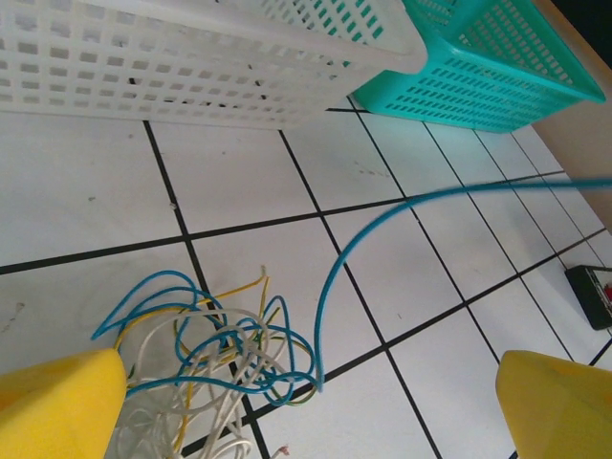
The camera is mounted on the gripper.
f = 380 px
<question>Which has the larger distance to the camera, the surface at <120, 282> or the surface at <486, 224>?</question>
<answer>The surface at <486, 224> is the farther one.</answer>
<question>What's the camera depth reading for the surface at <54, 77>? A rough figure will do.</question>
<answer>Close to 170 mm.</answer>
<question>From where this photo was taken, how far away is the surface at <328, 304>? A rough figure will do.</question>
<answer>The surface at <328, 304> sits about 238 mm away.</answer>
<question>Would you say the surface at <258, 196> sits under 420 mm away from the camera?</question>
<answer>Yes</answer>
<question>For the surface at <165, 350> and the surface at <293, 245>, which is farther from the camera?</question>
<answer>The surface at <293, 245>, it's more distant.</answer>
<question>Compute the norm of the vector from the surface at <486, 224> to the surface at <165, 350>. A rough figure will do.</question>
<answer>Best guess: 326 mm.</answer>
